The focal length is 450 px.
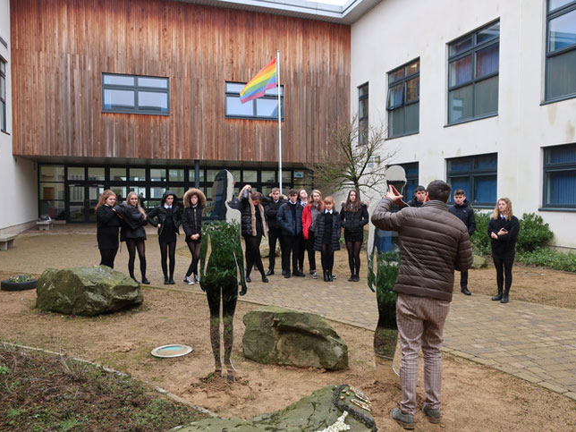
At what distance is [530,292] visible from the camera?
26.8 ft

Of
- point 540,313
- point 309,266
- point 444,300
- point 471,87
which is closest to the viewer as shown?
point 444,300

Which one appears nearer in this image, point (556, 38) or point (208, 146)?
point (556, 38)

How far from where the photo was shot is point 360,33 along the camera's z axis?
20950mm

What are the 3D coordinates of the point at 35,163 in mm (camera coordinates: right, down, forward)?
(-12089, -2525, 21852)

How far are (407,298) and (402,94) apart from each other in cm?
1632

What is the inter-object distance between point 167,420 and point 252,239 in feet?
19.8

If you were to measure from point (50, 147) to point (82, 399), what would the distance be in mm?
16905

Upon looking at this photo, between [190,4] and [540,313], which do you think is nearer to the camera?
[540,313]

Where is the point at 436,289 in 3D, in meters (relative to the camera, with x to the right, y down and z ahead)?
(1.14, 0.56, 3.43)

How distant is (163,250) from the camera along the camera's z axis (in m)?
8.97

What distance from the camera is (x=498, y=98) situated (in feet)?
44.3

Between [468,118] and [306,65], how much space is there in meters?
8.62

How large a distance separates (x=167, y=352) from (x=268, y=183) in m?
20.0

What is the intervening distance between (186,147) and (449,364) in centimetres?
1643

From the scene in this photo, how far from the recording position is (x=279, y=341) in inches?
186

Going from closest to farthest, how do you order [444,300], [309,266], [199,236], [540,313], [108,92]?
[444,300], [540,313], [199,236], [309,266], [108,92]

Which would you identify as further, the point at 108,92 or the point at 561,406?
the point at 108,92

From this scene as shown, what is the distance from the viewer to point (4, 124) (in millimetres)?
16864

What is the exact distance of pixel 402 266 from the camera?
359 centimetres

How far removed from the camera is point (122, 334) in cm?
564

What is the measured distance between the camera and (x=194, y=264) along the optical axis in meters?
8.93

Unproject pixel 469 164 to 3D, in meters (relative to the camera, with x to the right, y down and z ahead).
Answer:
(6.08, -1.74, 15.02)
